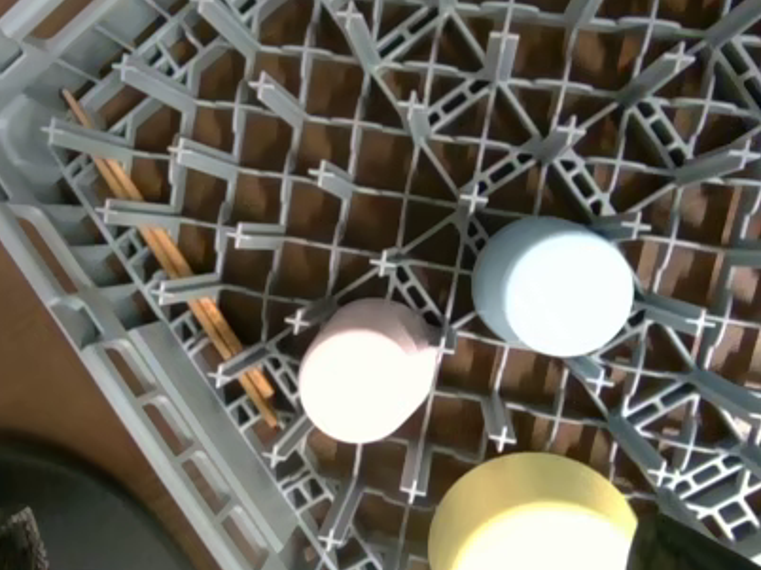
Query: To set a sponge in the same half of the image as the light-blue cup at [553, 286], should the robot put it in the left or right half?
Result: right
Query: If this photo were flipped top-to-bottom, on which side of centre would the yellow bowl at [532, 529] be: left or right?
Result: right
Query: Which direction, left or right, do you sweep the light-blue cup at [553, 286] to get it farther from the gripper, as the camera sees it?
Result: right
